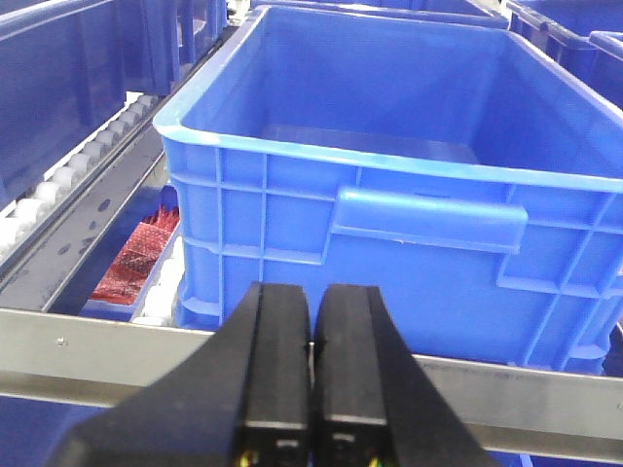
Prompt: Please tell me the depth of the spot at [447, 252] as seen from the camera. Use millimetres. A rough figure will do.
Response: ~300mm

Prompt: How far off is the spot at [564, 38] from whoever took this picture? Use millimetres. A rough figure will do.
Response: ~662mm

Prompt: is the spot at [603, 18] closer than 2000mm to the camera
True or false?
Response: True

Prompt: So how far is the spot at [427, 263] from the spot at [596, 48]? Use millimetres. A rough figure will do.
Response: ~497mm

Prompt: Guess how far the spot at [345, 205] is from the lens. Use millimetres. A rough figure will do.
Response: ~274mm

Prompt: What's the camera depth reading for the spot at [596, 48]? Use millimetres. A rough figure will do.
Response: ~621mm

